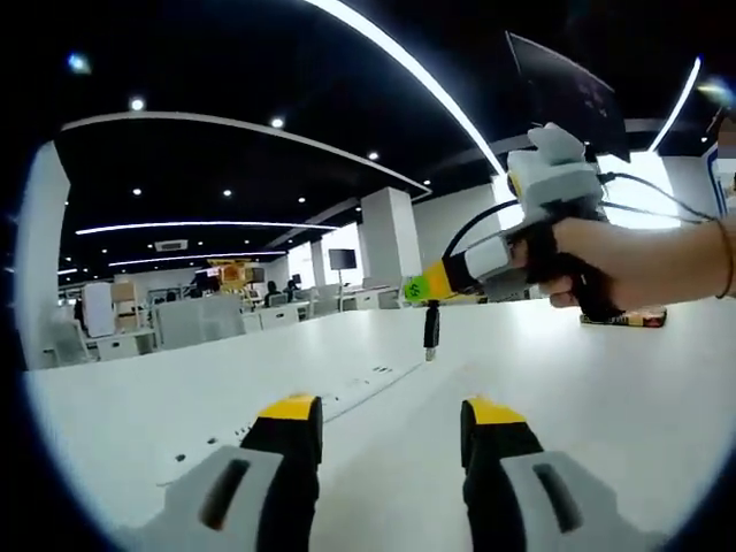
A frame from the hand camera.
please estimate depth for the spot at pixel (232,307)
(in metres)
1.04 m

What distance is there between the spot at pixel (232,307) and the spot at pixel (315,257), in metres?
5.11 m

what is distance of the spot at pixel (238,201) to the camera
(in metres)
3.82 m

How far off is the spot at pixel (565,165) from whoever took this picture, in metres?
0.13 m

How far away from the viewer does the spot at pixel (315,257) sit, in metres?
5.99 m

Camera-to-spot at pixel (317,178) range, in metres?
3.84 m

Please give distance of the spot at pixel (521,171) from the spot at pixel (495,142). (in metres)
4.03 m

